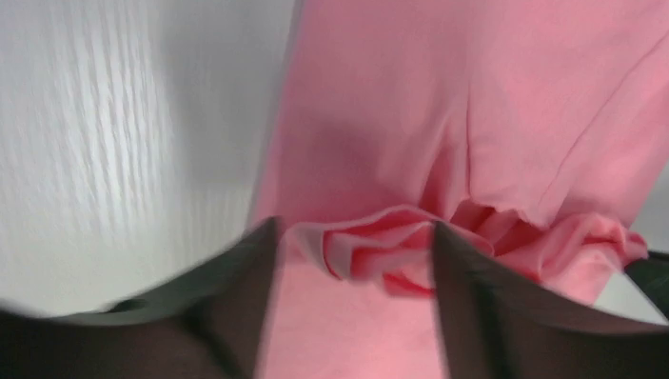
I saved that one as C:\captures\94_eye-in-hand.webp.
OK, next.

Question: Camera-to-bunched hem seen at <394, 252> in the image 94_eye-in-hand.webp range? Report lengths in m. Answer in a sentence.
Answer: I'd estimate 0.168 m.

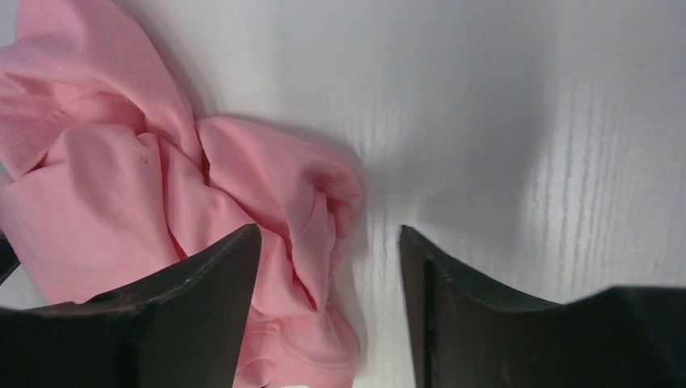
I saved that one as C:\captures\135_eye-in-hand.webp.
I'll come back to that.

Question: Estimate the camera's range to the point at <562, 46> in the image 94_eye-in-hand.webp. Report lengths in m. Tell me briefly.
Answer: 0.172 m or so.

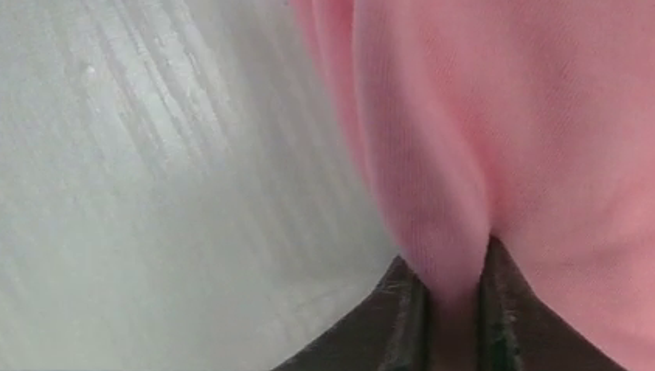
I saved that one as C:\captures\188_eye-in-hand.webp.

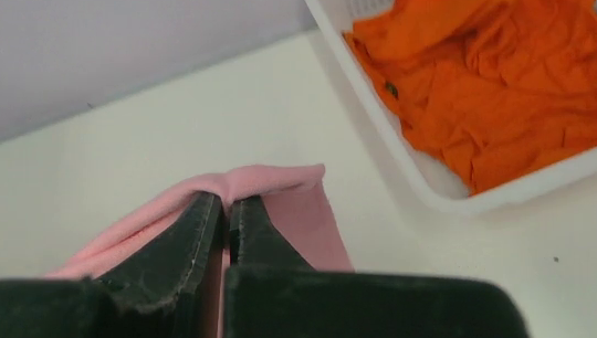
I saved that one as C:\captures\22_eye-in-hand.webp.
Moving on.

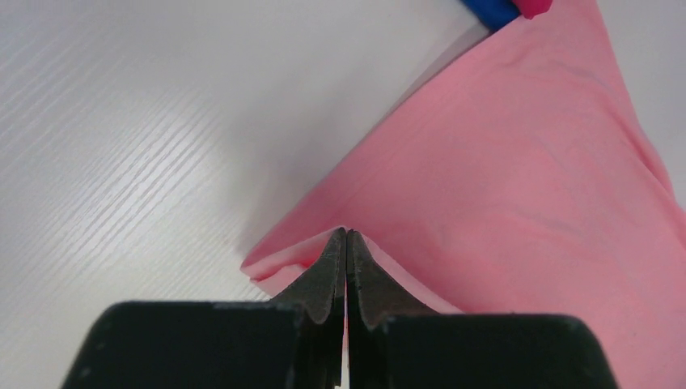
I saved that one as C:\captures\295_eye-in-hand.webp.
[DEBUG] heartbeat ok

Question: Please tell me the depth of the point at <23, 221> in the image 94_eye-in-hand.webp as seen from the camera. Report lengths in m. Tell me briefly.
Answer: Roughly 0.151 m from the viewpoint.

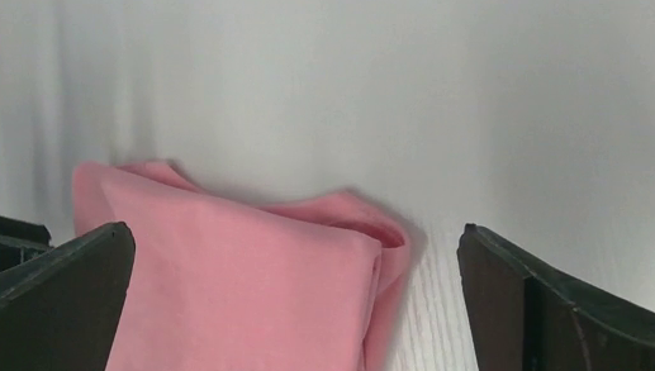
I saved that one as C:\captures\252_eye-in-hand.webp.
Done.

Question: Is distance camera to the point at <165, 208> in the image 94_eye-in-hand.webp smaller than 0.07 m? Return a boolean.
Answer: False

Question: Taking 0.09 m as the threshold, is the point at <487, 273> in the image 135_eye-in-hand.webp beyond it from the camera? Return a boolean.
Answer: True

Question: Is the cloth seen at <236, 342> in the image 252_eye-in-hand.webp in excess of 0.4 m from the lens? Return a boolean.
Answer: False

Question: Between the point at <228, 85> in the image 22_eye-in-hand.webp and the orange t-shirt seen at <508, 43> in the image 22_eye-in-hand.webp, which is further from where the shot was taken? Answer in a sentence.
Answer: The point at <228, 85> in the image 22_eye-in-hand.webp sits farther back.

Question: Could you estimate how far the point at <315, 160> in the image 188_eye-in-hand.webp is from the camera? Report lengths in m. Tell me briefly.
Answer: 0.139 m, roughly.

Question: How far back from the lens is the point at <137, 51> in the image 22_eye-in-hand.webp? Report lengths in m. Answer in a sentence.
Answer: It's roughly 0.618 m from the lens.

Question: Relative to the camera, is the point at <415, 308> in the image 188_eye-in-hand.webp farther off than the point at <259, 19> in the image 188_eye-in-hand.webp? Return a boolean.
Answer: False

